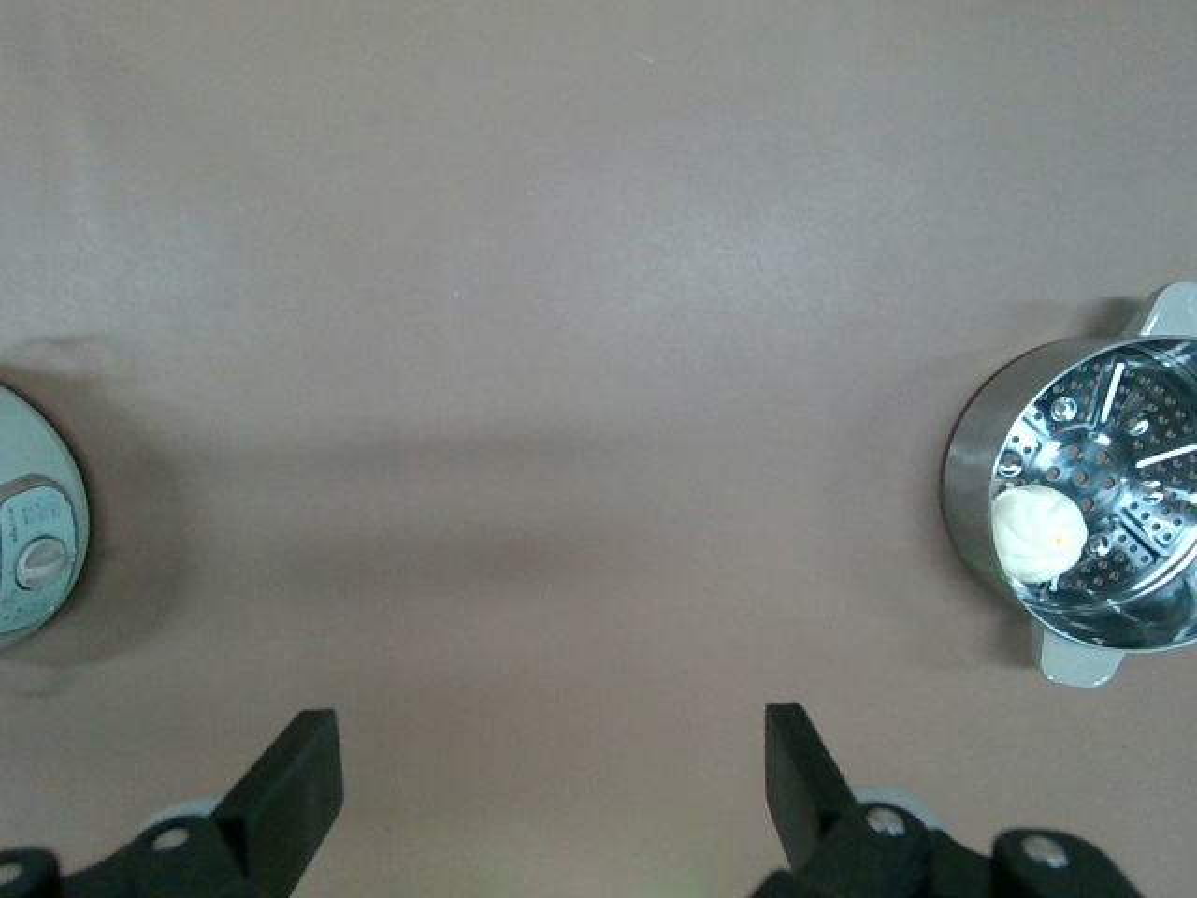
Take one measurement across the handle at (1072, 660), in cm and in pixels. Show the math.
Physical size ~ 6.5 cm
Edges: (1032, 646), (1111, 674)
Apparent size = sqrt((1111 - 1032)**2 + (674 - 646)**2) = 84 px
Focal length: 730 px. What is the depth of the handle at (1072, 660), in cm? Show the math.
Depth = focal length * physical size / apparent size = 730 * 6.5 / 84 = 56.5 cm
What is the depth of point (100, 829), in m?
0.670
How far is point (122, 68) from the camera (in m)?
0.564
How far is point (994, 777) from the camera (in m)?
0.640
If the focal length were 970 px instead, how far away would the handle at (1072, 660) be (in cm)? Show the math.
Depth = focal length * physical size / apparent size = 970 * 6.5 / 84 = 75.1 cm
